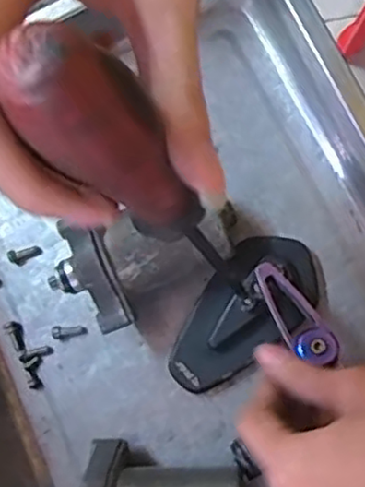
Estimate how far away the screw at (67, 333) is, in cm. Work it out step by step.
Edges: (51, 332), (87, 332)
Actual size ≈ 2.2 cm
Apparent size = 87 − 51 = 36 px
Focal length ≈ 660 px
Depth = focal length × actual size ÷ apparent size = 660 × 2.2 ÷ 36 = 40.3 cm
